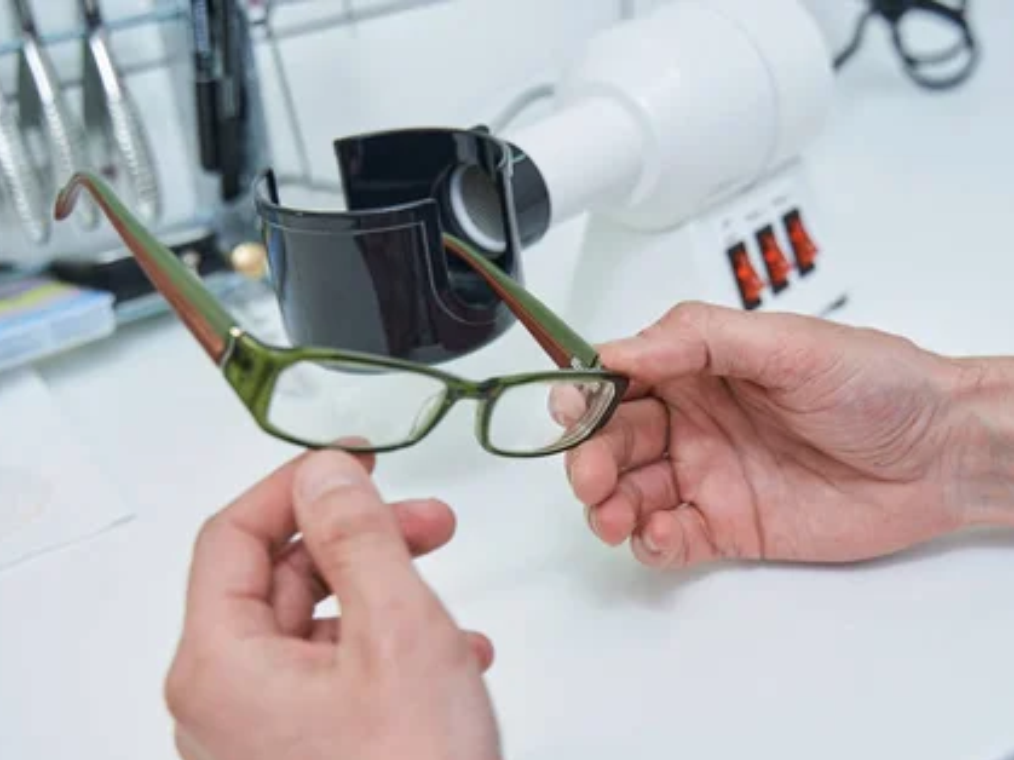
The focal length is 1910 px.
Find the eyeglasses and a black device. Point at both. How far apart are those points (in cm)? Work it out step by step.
Eyeglasses: at (378, 381), depth ~ 63.7 cm
Black device: at (402, 243), depth ~ 62.2 cm
Gap in the image plane ~ 4.5 cm
Depth gap = 63.7 - 62.2 = 1.5 cm
Straight-line distance = sqrt(gap in the image plane**2 + depth gap**2) = sqrt(4.5**2 + 1.5**2) = 4.7 cm
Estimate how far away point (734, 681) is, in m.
0.580
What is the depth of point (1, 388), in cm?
76.3
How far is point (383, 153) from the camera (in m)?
0.671
